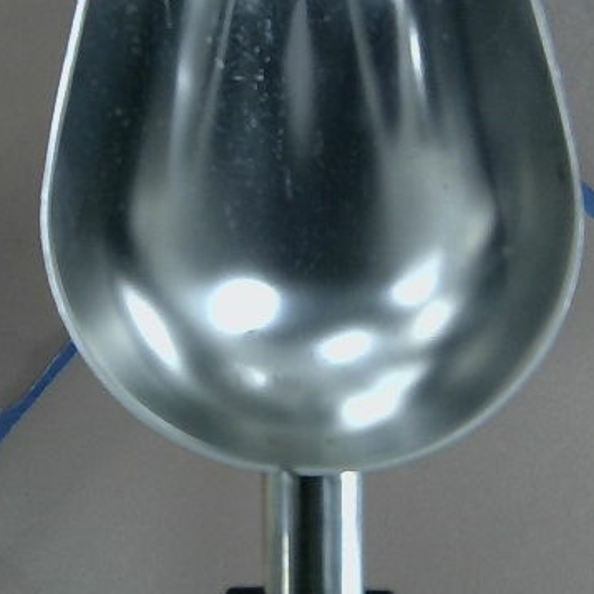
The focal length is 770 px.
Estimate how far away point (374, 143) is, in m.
0.169
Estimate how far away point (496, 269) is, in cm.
15.9
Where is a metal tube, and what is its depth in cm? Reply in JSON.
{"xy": [316, 579], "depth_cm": 12.4}
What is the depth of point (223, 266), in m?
0.161
